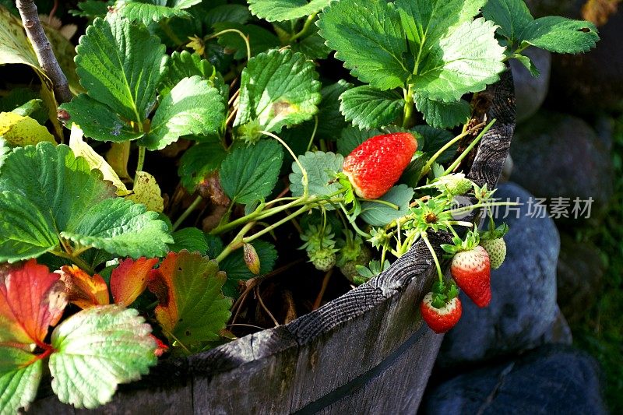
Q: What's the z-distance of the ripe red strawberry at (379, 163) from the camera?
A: 23.7 inches
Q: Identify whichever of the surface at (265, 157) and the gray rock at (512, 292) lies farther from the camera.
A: the gray rock at (512, 292)
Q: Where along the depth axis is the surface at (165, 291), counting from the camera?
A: 22.7 inches
